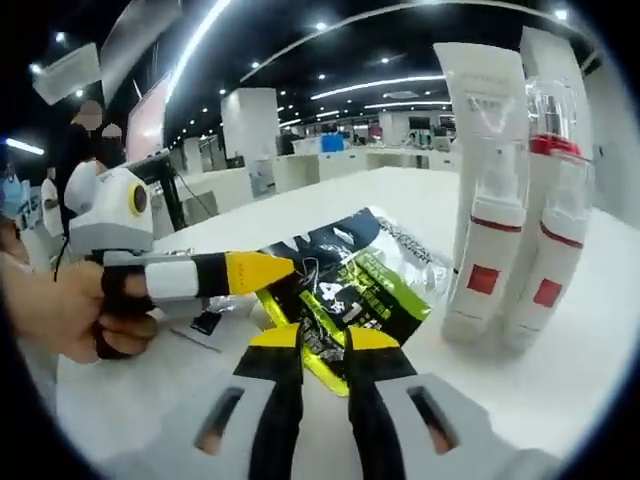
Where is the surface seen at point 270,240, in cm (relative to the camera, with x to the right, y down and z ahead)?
(-7.5, 0.8, 28.9)

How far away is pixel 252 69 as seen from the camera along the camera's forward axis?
119.42 inches

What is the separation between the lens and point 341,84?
4.258m

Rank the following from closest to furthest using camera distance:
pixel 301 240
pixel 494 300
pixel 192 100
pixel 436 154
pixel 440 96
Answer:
pixel 494 300
pixel 301 240
pixel 436 154
pixel 192 100
pixel 440 96

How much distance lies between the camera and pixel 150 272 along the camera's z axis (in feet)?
0.286

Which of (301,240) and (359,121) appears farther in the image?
(359,121)

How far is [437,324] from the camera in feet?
0.420

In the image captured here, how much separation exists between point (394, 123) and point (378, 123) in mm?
449

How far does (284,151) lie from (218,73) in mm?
2247

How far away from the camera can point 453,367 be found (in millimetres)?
92

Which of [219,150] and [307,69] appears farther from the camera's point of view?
[219,150]

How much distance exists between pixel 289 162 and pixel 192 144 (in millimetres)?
3118

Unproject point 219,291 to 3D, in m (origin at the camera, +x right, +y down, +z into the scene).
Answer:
(-0.062, 0.034, 0.111)

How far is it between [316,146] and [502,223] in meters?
3.203

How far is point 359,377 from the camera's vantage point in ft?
0.218

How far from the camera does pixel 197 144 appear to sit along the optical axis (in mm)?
4318

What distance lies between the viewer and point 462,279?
3.70 inches

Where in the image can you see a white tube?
[490,121]
